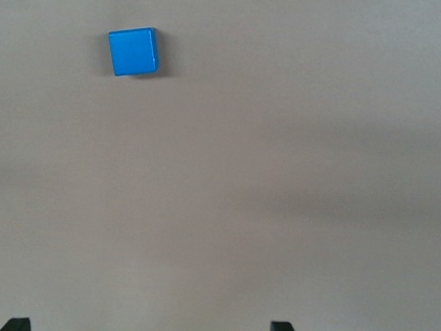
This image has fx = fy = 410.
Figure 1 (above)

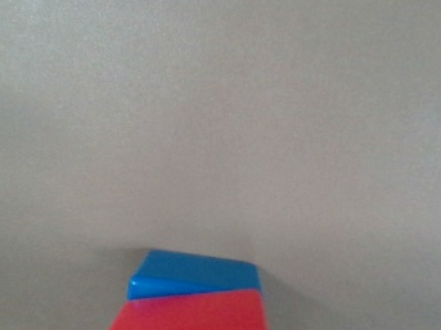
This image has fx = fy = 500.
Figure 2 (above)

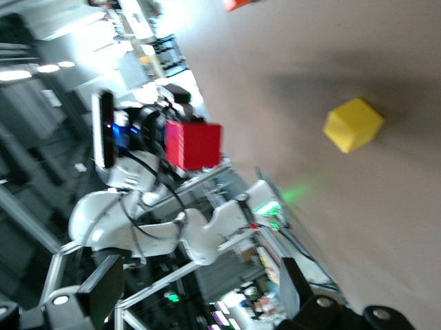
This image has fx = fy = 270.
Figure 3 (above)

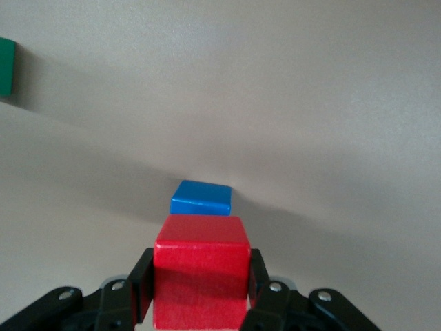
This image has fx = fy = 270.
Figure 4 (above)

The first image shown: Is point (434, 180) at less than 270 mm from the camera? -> no
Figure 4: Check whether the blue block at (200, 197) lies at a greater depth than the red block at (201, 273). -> yes
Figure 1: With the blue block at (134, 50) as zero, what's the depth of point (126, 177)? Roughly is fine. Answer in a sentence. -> It's 101 mm deeper.
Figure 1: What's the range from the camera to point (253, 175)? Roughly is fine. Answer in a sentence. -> It's 579 mm away.
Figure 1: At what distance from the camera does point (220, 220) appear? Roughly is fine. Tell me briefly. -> Roughly 600 mm from the viewpoint.
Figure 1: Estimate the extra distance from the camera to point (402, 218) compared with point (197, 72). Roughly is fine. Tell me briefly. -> Just about 89 mm.
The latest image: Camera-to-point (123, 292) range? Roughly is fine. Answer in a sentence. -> It's roughly 112 mm from the lens.
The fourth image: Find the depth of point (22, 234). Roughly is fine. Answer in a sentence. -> It's 290 mm away.
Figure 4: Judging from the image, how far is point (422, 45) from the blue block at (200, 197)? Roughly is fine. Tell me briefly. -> Estimated: 228 mm.
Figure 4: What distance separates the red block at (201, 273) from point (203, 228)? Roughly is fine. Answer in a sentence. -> They're about 26 mm apart.
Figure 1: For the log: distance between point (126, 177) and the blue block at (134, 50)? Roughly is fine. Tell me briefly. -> Just about 184 mm.
